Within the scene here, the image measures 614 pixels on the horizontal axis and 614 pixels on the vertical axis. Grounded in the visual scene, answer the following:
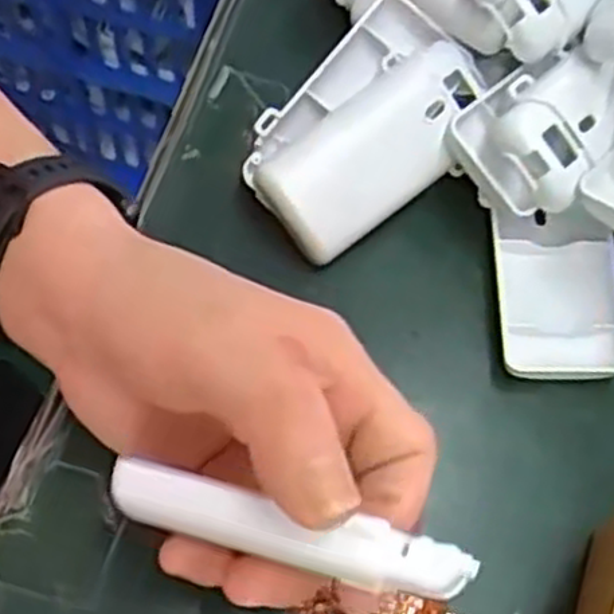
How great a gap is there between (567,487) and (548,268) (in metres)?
0.085

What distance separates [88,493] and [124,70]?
1.289 ft

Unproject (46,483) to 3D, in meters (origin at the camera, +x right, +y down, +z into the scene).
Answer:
(-0.090, 0.061, 0.321)

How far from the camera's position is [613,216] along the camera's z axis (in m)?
0.328

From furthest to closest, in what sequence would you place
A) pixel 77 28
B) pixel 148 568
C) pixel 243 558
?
pixel 77 28 > pixel 148 568 > pixel 243 558

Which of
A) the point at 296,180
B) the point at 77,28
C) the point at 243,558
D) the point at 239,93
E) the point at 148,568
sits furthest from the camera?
the point at 77,28

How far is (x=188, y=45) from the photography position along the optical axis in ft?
1.939

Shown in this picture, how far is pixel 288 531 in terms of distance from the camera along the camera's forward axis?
227 mm

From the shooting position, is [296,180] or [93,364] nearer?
[93,364]

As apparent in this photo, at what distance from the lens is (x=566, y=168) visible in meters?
0.334

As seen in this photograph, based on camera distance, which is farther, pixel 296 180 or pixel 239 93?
pixel 239 93

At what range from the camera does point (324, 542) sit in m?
0.223

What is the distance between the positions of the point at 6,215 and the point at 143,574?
12.6cm

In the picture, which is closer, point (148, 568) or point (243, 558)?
point (243, 558)

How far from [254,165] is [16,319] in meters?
0.114

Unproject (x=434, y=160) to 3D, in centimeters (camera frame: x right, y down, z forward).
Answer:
(4.7, -5.4, 35.7)

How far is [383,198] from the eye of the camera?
0.356 metres

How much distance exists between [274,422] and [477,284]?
165mm

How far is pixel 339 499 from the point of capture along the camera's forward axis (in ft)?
0.678

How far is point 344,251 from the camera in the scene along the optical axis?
363mm

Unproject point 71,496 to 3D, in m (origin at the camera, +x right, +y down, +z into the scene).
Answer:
(-0.081, 0.065, 0.320)

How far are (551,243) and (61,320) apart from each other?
0.196 m

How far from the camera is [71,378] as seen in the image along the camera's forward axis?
0.274 meters
